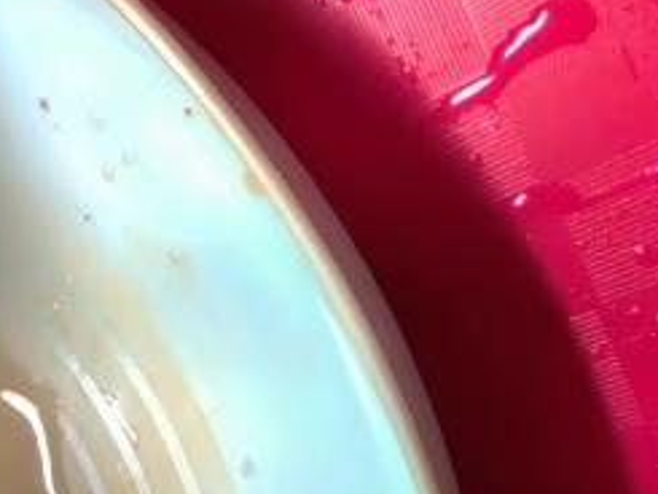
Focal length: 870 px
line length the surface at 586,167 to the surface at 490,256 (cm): 1.3
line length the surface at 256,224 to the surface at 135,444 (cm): 3.5
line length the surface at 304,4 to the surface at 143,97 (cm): 2.0
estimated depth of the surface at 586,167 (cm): 8.1
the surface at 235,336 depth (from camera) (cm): 10.1
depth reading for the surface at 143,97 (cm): 9.9
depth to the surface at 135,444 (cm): 11.2
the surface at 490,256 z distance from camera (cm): 8.7
